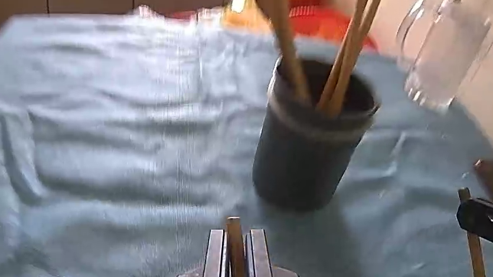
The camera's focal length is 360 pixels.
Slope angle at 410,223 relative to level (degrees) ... 0 deg
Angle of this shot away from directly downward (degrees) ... 49 deg
